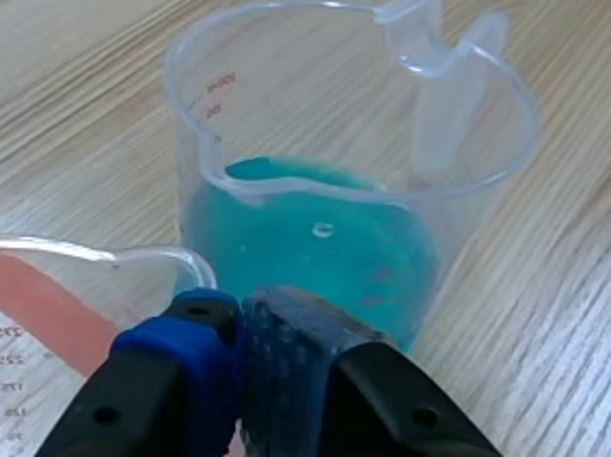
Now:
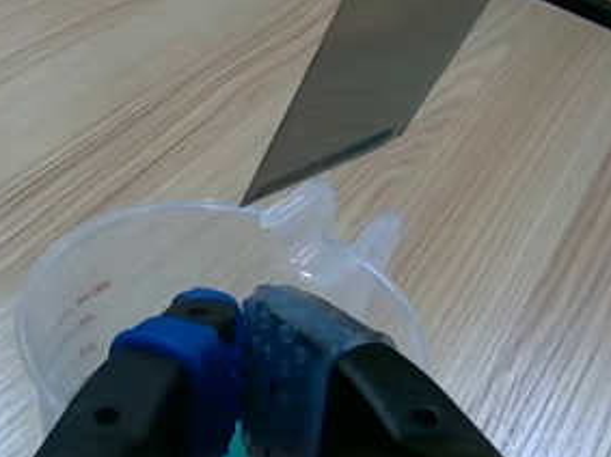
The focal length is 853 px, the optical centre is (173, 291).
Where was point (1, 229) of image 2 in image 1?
[118, 69]
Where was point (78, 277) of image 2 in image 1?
[210, 64]
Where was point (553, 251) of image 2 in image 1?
out of view
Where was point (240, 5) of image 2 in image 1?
out of view
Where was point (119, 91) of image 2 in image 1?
out of view
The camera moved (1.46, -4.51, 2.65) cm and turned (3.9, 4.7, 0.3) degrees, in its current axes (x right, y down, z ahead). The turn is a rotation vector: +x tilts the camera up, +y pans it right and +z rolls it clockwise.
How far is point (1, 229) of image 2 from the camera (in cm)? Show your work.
Same point in image 1: (118, 69)
Lens distortion: small
Without the rotation = (118, 69) rotated by (-3.9, -4.7, -0.3) degrees = (48, 129)
Shift in y = 129 - 229 = -100 px
Pixels from centre = 129 - 291 = -162 px
Depth = (focal length * move down - pixels from centre * move ahead) / shift = (853 * (-4.51) - (-162) * 2.65) / (-100) = (-3847.03 - (-429.3)) / (-100) = -3417.73 / (-100) = 34.2 cm
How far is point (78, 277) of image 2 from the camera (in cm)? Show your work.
Same point in image 1: (210, 64)
Lens distortion: small
Without the rotation = (210, 64) rotated by (-3.9, -4.7, -0.3) degrees = (139, 125)
Shift in y = 125 - 277 = -152 px
Pixels from centre = 125 - 291 = -166 px
Depth = (focal length * move down - pixels from centre * move ahead) / shift = (853 * (-4.51) - (-166) * 2.65) / (-152) = (-3847.03 - (-439.9)) / (-152) = -3407.13 / (-152) = 22.4 cm
